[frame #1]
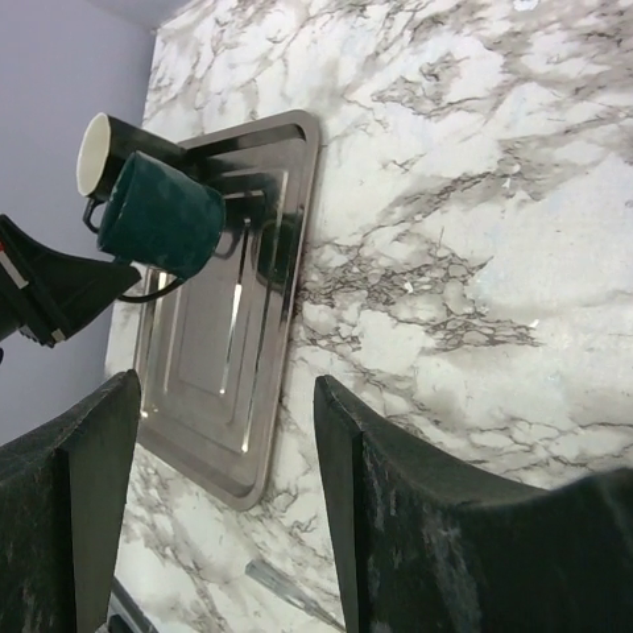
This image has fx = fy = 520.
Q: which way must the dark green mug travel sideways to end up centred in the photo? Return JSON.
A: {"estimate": "right"}
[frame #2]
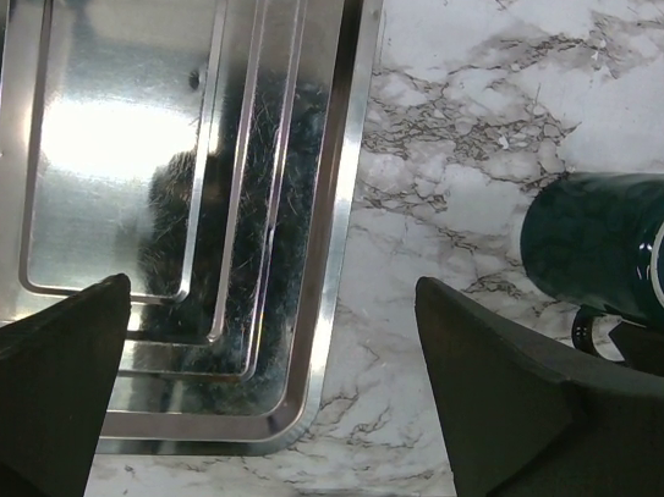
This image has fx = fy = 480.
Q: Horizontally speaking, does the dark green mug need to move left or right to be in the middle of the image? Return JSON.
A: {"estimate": "left"}
